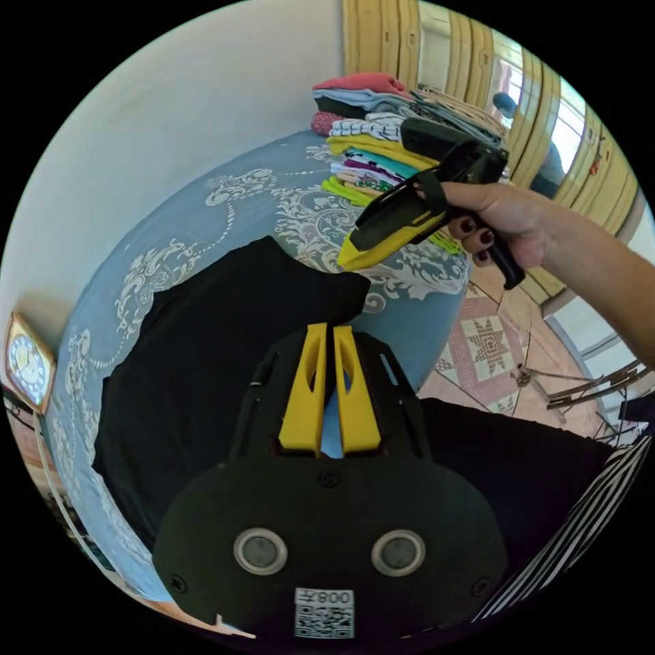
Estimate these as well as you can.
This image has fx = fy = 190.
How far is the surface at (449, 382) from where the picture was taken? A rough figure will do. It's about 97 cm away.
What's the camera's distance to the surface at (258, 197)? A rough figure will do. Depth: 52 cm.
between the surface at (464, 364) and the surface at (412, 491) which is further from camera Looks like the surface at (464, 364).
how about the surface at (286, 306), is it farther than 10 cm from the camera yes
Depth to the surface at (267, 220), please. A rough figure will do. I'd say 46 cm.
Find the distance between the surface at (481, 396) and the camera. A rough figure will do. The surface at (481, 396) sits about 93 cm away.
Calculate the distance from the surface at (481, 396) to the surface at (286, 306). A rough figure will do. ~126 cm
